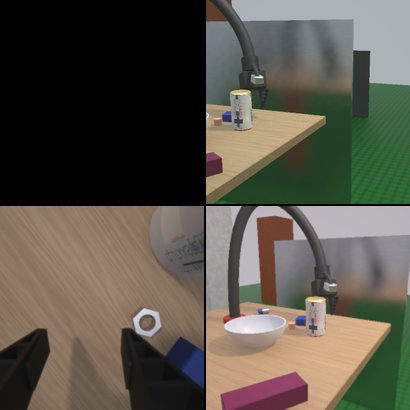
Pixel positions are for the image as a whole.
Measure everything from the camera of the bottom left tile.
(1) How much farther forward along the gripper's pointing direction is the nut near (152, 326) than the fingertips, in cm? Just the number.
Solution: 3.0
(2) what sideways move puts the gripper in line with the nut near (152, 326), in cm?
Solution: 4.8 to the right
